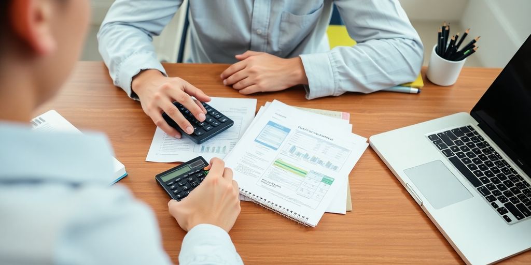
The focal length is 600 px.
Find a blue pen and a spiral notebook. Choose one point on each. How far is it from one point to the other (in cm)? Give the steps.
Blue pen: at (403, 89), depth: about 146.6 cm
Spiral notebook: at (294, 161), depth: about 127.4 cm
Offset across the image: about 31.9 cm
Depth offset = 146.6 - 127.4 = 19.2 cm
Straight-line distance = sqrt(offset across the image^2 + depth offset^2) = sqrt(31.9^2 + 19.2^2) = 37.2 cm
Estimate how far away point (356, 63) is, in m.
1.449
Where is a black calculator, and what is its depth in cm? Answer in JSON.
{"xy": [199, 127], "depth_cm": 131.8}
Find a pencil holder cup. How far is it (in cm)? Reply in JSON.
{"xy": [443, 69], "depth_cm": 145.2}
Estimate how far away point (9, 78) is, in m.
0.806
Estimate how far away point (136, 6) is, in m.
1.515
